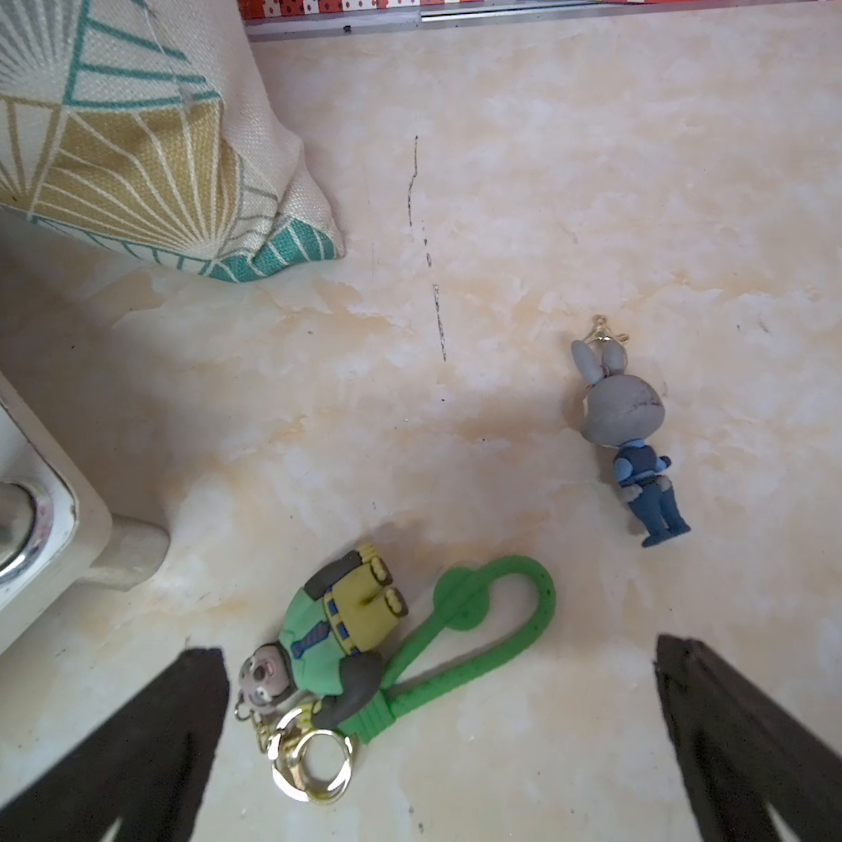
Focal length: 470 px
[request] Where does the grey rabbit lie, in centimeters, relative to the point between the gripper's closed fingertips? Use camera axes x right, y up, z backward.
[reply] (7.4, 5.4, -9.5)
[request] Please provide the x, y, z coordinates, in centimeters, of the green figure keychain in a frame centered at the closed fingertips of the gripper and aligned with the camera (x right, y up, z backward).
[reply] (-5.6, -6.1, -7.8)
